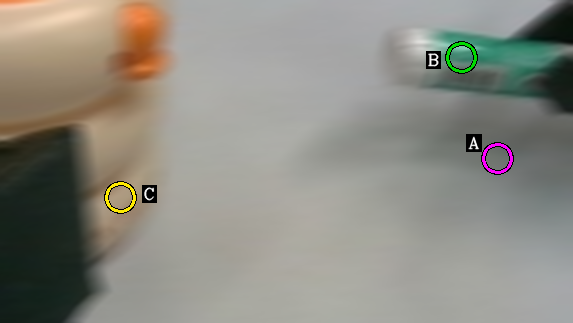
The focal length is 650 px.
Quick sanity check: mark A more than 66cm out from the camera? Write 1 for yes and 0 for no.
0
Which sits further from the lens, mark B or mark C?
Mark B
